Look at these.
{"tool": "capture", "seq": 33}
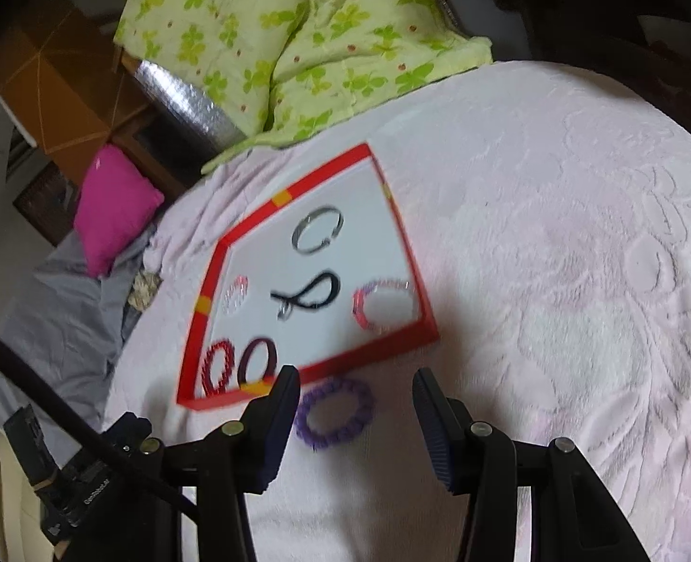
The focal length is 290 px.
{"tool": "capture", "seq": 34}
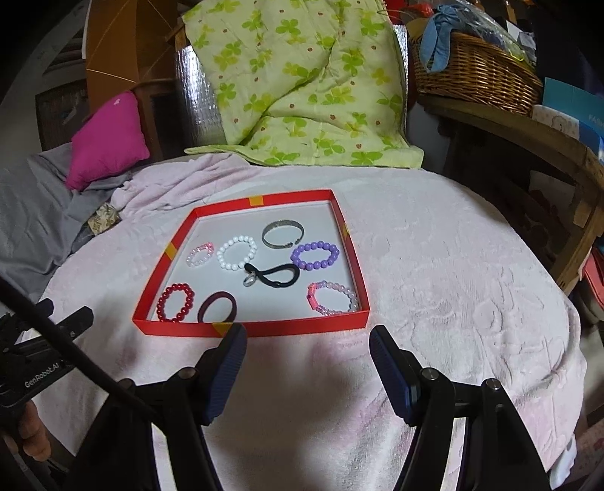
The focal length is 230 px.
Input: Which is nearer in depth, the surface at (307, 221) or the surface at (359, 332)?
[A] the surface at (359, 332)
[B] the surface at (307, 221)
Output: [A]
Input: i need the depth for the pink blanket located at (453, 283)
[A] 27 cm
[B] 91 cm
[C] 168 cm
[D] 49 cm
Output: [A]
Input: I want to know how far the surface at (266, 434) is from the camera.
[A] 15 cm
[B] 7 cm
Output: [A]
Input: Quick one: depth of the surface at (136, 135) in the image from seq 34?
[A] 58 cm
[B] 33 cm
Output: [A]
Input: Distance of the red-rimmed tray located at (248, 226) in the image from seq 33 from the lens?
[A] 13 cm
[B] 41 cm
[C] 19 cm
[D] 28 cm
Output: [B]
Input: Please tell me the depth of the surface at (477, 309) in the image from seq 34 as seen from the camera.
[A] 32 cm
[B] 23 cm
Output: [B]
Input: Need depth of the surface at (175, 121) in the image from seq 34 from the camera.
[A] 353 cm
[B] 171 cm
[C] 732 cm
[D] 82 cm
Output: [D]
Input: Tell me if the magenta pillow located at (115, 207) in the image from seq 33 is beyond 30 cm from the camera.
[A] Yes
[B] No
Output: [A]
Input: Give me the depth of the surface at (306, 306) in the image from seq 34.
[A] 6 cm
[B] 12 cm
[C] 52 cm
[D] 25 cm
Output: [D]
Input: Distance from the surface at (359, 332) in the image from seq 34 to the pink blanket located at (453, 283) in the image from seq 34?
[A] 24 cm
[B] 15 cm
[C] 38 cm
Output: [B]
